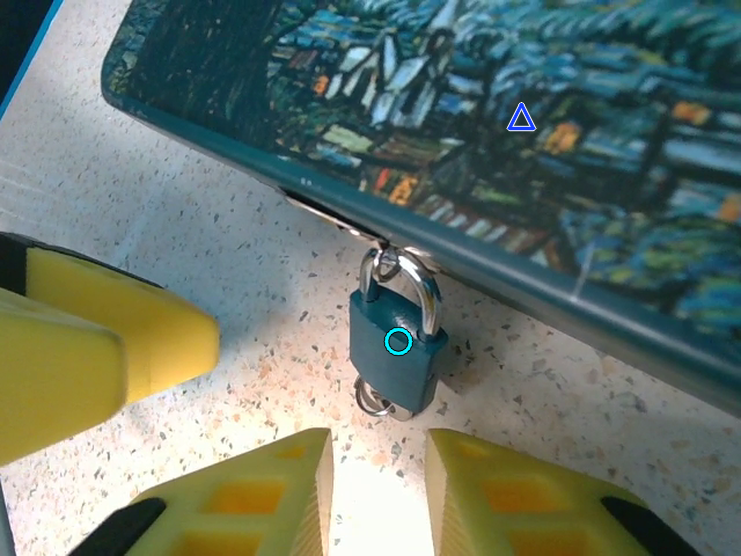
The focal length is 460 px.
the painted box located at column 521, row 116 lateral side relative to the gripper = right
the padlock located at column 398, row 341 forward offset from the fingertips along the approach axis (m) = 0.012
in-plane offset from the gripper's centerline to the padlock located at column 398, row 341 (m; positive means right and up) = 0.004, 0.019
